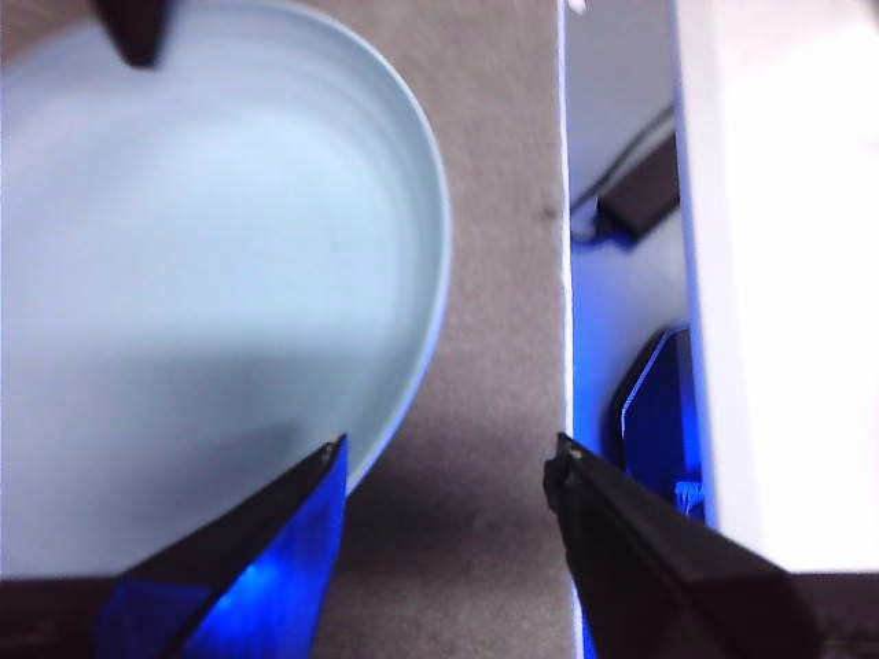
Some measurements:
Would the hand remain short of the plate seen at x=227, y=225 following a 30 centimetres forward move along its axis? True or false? False.
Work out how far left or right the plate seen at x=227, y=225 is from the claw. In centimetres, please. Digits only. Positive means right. -8.2
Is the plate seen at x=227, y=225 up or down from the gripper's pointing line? up
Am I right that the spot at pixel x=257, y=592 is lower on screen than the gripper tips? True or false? True.
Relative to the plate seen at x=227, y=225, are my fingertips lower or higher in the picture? Lower.
